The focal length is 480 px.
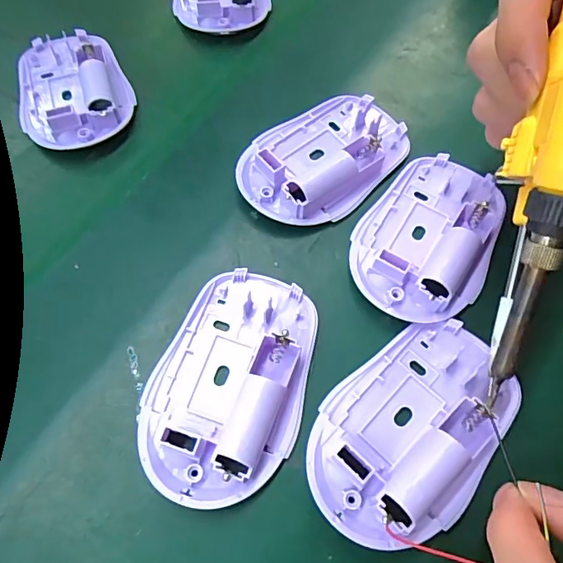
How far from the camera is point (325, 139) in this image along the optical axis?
0.848ft

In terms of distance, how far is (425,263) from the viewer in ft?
0.74

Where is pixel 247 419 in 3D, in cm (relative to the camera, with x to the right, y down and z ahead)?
(-1.3, 5.2, 18.0)

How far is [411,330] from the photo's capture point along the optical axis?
21.1 cm

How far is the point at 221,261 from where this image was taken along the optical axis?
0.23 metres

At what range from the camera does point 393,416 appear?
19.7 centimetres

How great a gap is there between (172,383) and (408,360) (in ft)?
0.33

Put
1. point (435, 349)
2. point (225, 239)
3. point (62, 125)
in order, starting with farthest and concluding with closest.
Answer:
point (62, 125) → point (225, 239) → point (435, 349)

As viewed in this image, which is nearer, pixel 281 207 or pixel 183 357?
pixel 183 357

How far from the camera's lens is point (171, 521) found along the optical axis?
18.0 centimetres

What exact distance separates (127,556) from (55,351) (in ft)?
0.29

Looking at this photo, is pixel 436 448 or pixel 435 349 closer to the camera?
pixel 436 448

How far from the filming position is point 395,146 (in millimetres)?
258

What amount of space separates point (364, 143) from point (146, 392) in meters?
0.16

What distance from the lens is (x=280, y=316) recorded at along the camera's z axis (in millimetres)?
214

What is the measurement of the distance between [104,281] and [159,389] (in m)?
0.06

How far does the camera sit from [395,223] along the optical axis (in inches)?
9.34

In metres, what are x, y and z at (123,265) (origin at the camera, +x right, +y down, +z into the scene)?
(-0.074, -0.007, 0.225)

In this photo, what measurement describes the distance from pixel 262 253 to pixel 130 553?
133 millimetres

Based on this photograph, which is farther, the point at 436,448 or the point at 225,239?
the point at 225,239

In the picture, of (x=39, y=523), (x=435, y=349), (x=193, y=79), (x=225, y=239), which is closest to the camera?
(x=39, y=523)

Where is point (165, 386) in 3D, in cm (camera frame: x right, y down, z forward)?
(-4.8, 4.3, 19.9)

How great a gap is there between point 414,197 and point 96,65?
187 mm
